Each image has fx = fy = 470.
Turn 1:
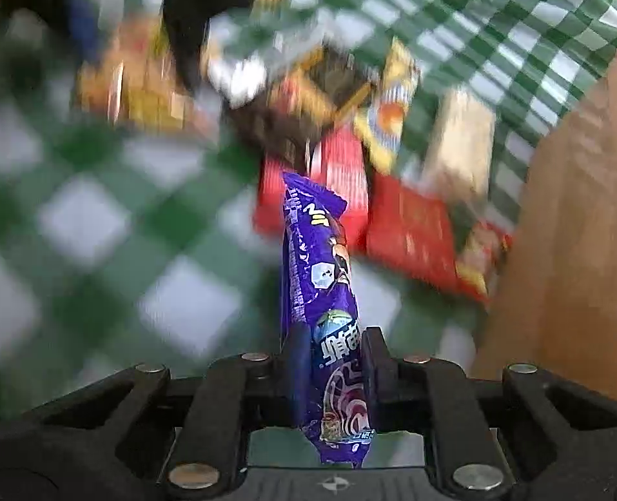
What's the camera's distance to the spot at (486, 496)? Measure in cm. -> 5.4
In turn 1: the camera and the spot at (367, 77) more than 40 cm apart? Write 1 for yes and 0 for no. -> 0
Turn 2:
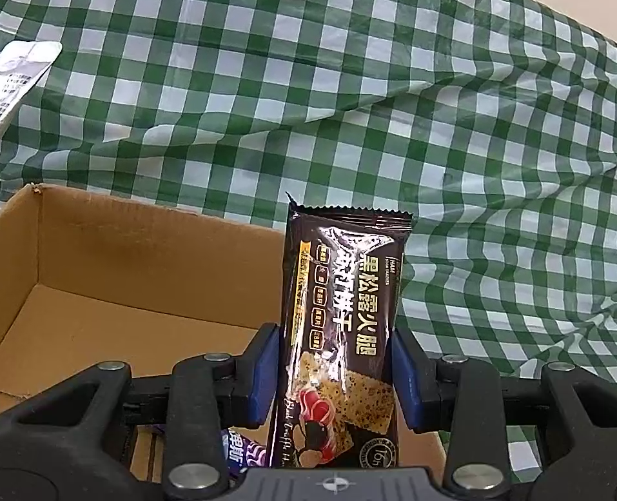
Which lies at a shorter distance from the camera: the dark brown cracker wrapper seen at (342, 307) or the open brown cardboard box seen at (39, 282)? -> dark brown cracker wrapper
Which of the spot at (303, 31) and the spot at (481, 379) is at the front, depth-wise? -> spot at (481, 379)
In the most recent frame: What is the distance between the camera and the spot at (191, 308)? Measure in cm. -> 42.3
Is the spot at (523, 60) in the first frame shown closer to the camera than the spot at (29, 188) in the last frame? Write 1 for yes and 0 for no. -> 0
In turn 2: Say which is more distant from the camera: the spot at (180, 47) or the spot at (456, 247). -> spot at (456, 247)
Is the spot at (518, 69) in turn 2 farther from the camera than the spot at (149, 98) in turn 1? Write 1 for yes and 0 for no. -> 1
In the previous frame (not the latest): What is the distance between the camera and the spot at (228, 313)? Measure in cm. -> 20.3
